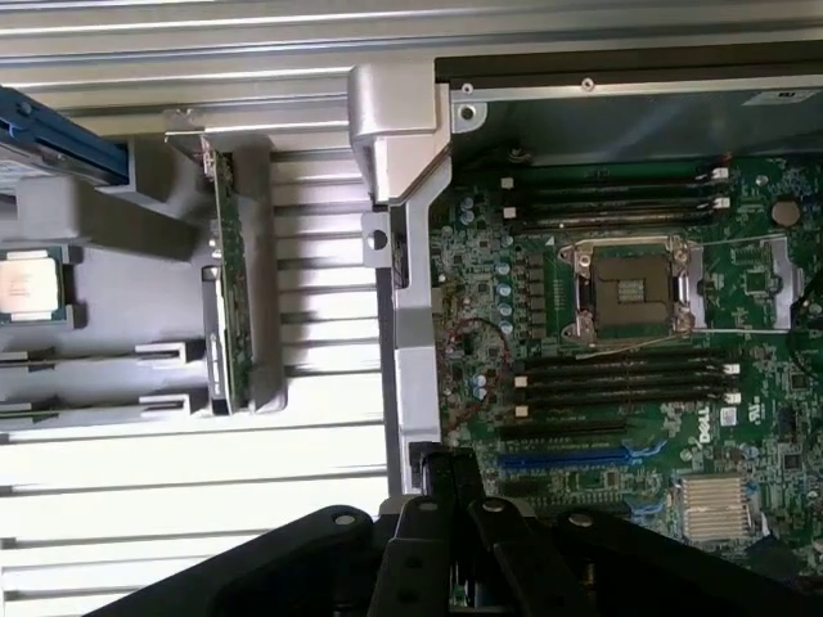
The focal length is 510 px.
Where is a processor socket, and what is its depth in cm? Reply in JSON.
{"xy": [630, 289], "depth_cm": 35.8}
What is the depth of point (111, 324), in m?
0.37
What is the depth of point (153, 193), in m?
0.35
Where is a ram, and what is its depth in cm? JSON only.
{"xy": [100, 360], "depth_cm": 36.1}
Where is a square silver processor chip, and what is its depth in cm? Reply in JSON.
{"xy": [28, 286], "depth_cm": 35.4}
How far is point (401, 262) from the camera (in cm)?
22.6
